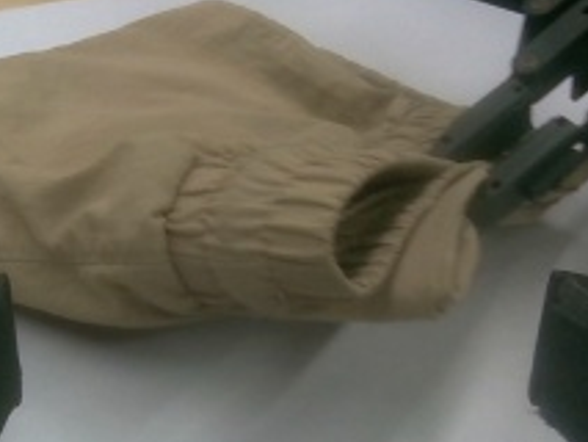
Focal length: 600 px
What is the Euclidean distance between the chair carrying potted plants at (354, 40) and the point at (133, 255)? Chair carrying potted plants not found.
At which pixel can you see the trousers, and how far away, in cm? (153, 167), 17.6 cm
